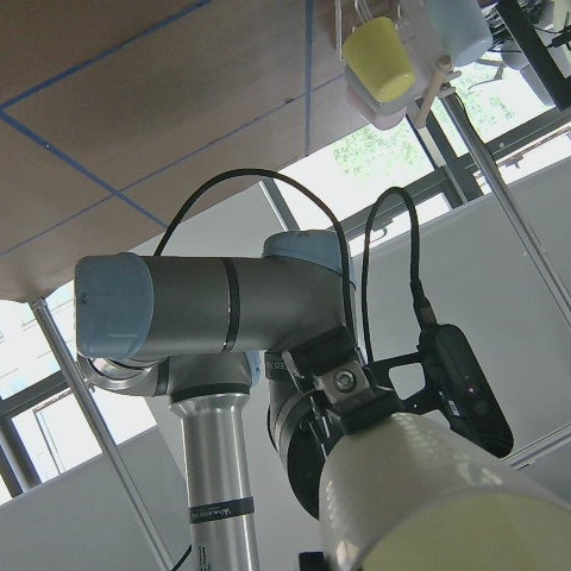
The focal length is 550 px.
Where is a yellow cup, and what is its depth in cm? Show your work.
Position in the image: (375, 54)
Edges: (361, 27), (397, 98)
Size in pixels = sqrt((397 - 361)^2 + (98 - 27)^2) = 80 px
Physical size ≈ 9.9 cm
Distance = focal length * physical size / size in pixels = 550 * 9.9 / 80 = 68.1 cm
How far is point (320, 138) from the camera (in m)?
1.324
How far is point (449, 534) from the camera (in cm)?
12.0
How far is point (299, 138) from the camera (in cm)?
123.9
